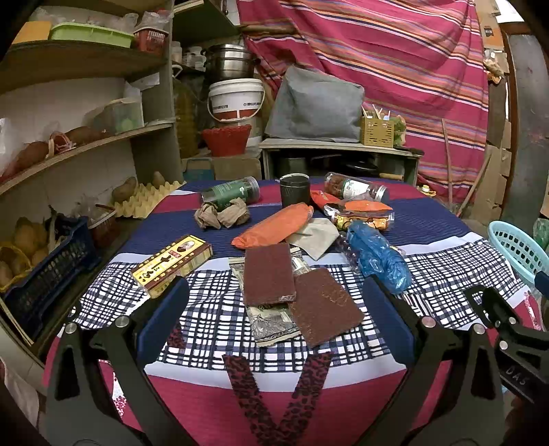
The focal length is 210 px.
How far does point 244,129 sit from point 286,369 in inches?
35.25

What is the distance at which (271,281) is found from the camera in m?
0.220

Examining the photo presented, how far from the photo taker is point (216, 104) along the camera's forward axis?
971 millimetres

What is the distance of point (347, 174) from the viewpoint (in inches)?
38.34

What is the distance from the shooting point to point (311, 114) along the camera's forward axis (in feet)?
2.957

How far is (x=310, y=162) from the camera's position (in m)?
1.060

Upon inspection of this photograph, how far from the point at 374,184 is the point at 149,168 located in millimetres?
907

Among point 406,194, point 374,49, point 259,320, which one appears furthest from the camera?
point 374,49

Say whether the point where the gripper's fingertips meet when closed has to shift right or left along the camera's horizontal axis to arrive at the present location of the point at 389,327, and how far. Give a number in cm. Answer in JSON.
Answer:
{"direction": "right", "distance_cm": 4.9}

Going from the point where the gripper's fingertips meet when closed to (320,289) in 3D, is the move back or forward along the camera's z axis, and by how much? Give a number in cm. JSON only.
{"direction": "forward", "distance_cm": 8.6}

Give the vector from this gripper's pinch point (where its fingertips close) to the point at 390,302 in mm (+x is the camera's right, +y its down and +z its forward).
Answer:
(51, 2, -53)

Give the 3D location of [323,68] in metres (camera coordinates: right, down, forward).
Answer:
(0.287, -0.886, 1.002)

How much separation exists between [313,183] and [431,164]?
1.237 metres

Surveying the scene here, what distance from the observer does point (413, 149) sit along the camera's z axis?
2.492ft

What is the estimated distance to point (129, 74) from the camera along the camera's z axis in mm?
593

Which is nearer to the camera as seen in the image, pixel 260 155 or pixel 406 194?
pixel 406 194

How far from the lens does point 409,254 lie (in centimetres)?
28.3

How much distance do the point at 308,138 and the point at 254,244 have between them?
822mm

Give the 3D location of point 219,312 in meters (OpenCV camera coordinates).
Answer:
(-0.062, 0.105, 0.217)

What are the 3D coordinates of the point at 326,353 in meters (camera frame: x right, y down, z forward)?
(0.049, 0.126, 0.165)

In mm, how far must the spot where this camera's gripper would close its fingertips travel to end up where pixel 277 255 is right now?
125

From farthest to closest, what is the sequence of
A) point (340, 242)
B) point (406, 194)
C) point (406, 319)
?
point (406, 194), point (340, 242), point (406, 319)

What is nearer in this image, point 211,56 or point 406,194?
point 406,194

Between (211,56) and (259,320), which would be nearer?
(259,320)

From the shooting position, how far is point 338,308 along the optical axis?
19.4 cm

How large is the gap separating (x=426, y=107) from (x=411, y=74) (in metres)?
0.249

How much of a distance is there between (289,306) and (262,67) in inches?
52.38
